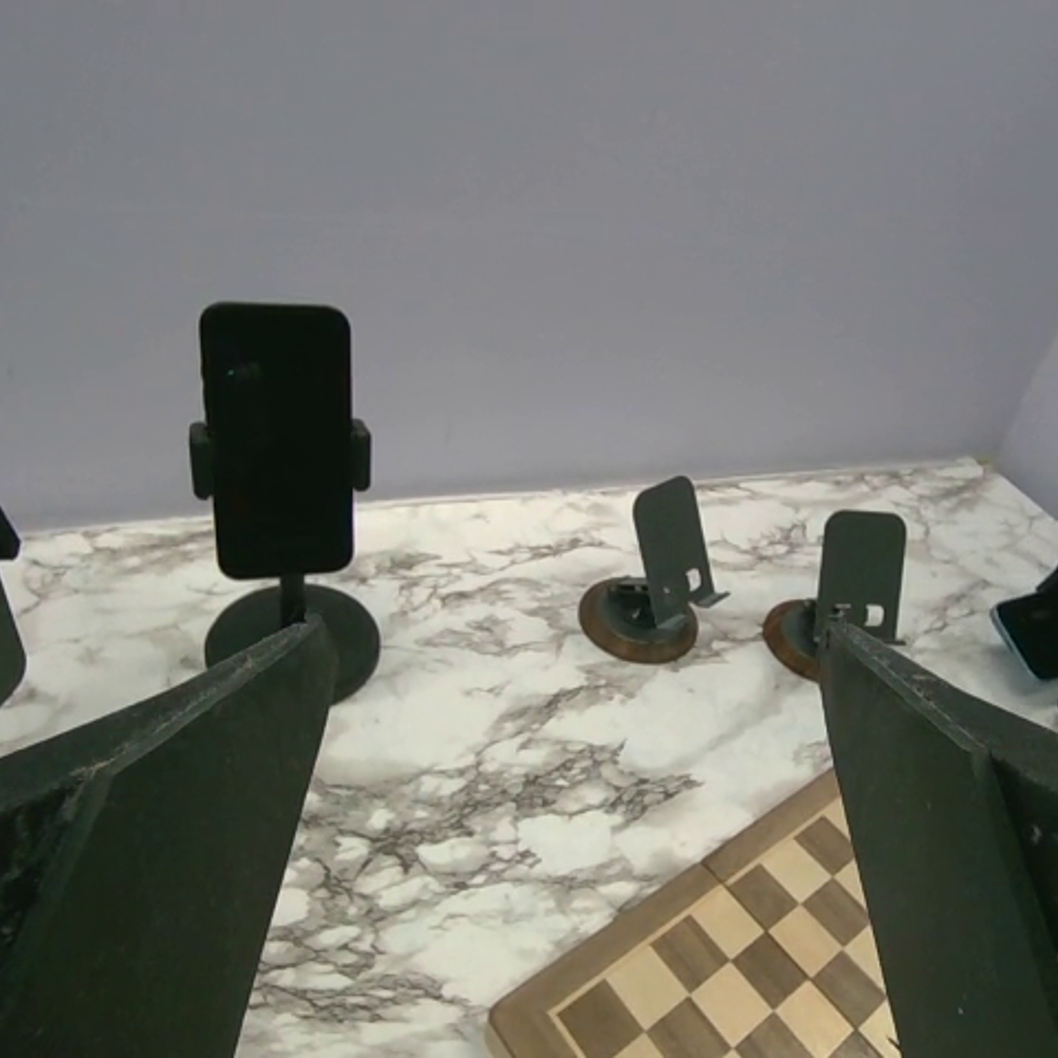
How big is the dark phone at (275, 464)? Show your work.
True size ≈ 14.5 cm
Endpoints: (273, 304), (278, 575)
Size in the image = √((278 − 273)² + (575 − 304)²) = 271 px
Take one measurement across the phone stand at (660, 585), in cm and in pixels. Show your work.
True size ≈ 11.9 cm
Endpoints: (622, 658), (697, 516)
Size in the image = √((697 − 622)² + (658 − 516)²) = 161 px
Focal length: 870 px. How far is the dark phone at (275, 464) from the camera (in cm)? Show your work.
Depth = focal length × true size / size in the image = 870 × 14.5 / 271 = 46.5 cm
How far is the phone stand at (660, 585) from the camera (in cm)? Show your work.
Depth = focal length × true size / size in the image = 870 × 11.9 / 161 = 64.3 cm
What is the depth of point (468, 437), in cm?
74.8
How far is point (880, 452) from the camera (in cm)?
96.4
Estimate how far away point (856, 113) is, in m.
0.697
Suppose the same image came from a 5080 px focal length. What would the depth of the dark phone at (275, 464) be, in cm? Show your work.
Depth = focal length × true size / size in the image = 5080 × 14.5 / 271 = 271.8 cm
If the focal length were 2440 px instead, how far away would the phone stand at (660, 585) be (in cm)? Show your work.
Depth = focal length × true size / size in the image = 2440 × 11.9 / 161 = 180.3 cm
